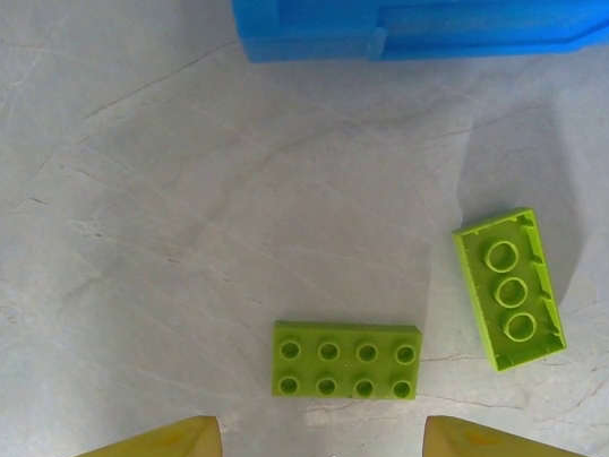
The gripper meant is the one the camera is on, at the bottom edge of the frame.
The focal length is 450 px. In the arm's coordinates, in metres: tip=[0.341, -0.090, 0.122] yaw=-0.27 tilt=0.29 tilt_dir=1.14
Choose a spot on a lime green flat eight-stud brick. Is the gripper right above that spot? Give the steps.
Lime green flat eight-stud brick: at (348, 360)
Going straight down, the gripper lands at: (308, 314)
Error right in the picture: about 0.016 m
Error up in the picture: about -0.019 m
Picture right, in the arm's axes = (cos(yaw), sin(yaw)) = (cos(-0.27), sin(-0.27)) = (0.964, -0.267)
Picture up, in the arm's axes = (-sin(yaw), cos(yaw)) = (0.267, 0.964)
Move = error right * picture right + error up * picture up = 0.016 * (0.964, -0.267) + (-0.019) * (0.267, 0.964) = (0.010, -0.023) m
Target = tip + move = (0.341, -0.090) + (0.010, -0.023) = (0.351, -0.113) m
Distance to move = sqrt(0.010^2 + (-0.023)^2) = 0.025 m
Lined up (within 0.02 m)? 0.025 >= 0.02, so no
